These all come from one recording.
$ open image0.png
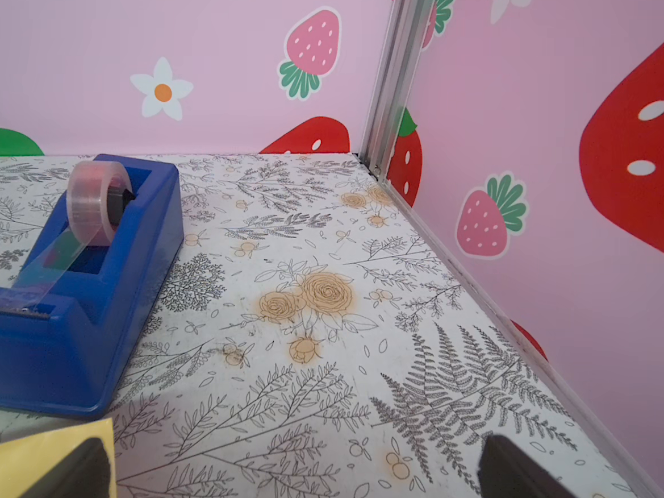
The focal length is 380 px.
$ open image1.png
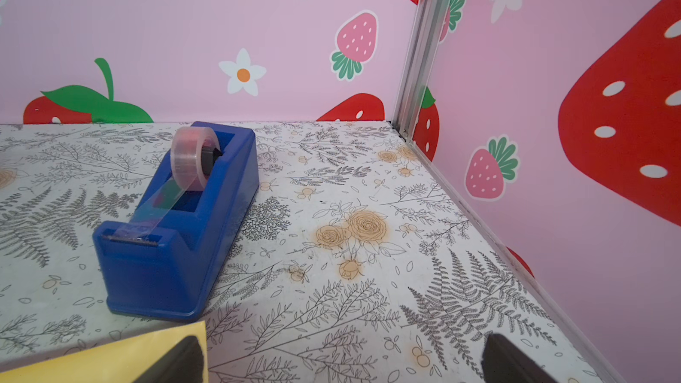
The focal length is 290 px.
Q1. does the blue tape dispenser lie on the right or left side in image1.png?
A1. left

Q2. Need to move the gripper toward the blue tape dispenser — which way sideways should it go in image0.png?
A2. left

